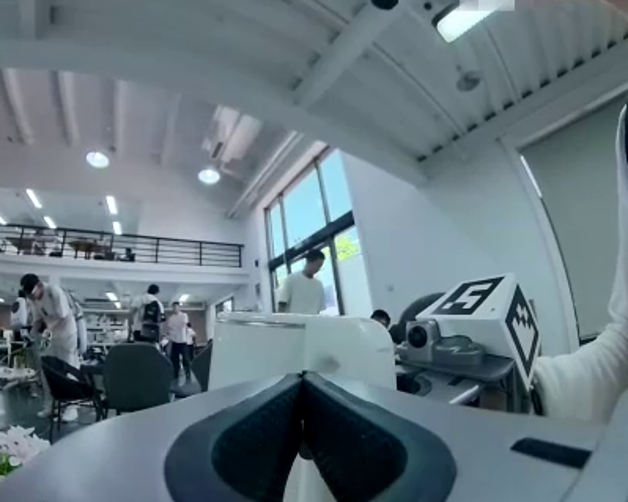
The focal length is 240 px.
The spot at <345, 236> lies at roughly 4.78 m from the camera.
The depth of the spot at <156, 169> is 5.66 m.
The spot at <438, 115> has a depth from the camera of 2.29 m.
Of the two, the spot at <258, 217> and the spot at <184, 117>, the farther is the spot at <258, 217>.
The real-world distance between the spot at <258, 217> and the spot at <345, 236> is approximately 3.16 m.
From the viewpoint of this photo, the spot at <214, 287> is 6.16 m away.
In this image, the depth of the spot at <271, 145> is roughly 5.73 m.
